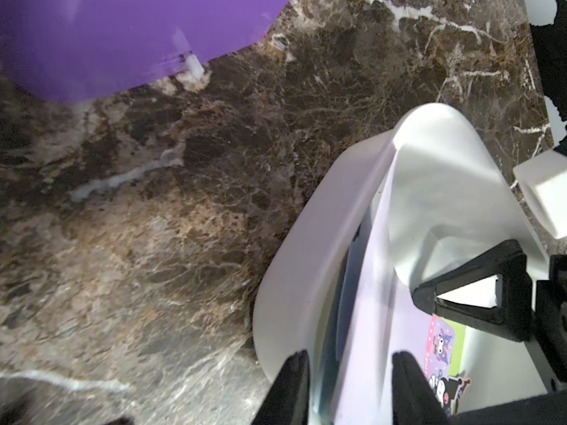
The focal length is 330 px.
| pixel (213,248) depth (from camera) | 6.7 inches |
| pixel (516,284) depth value | 8.2 inches |
| pixel (249,136) or pixel (41,406) farther away | pixel (249,136) |
